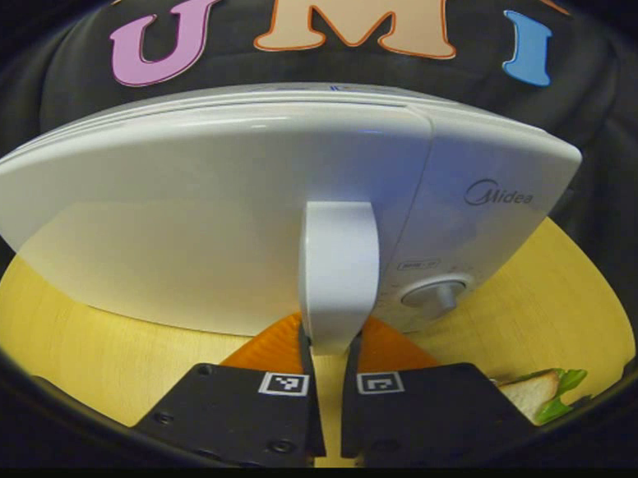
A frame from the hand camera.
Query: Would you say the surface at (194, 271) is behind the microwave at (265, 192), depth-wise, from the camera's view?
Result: yep
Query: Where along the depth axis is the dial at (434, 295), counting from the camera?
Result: 13.4 cm
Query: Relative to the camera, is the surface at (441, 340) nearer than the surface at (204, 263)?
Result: nope
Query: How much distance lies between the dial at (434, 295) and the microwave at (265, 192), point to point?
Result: 11.0 cm
